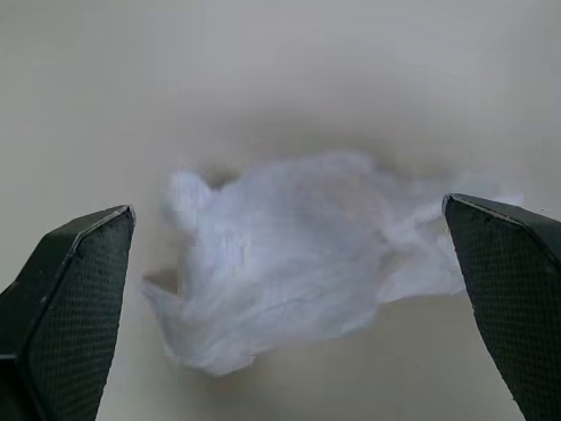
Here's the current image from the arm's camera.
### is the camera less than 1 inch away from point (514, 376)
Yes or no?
No

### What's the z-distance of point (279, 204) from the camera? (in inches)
~5.5 inches

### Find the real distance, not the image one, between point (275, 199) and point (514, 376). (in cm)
~8.0 centimeters

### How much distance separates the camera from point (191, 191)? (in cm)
~14.0 centimeters

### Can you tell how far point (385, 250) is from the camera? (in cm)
~13.2 centimeters

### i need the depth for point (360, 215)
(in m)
~0.138 meters

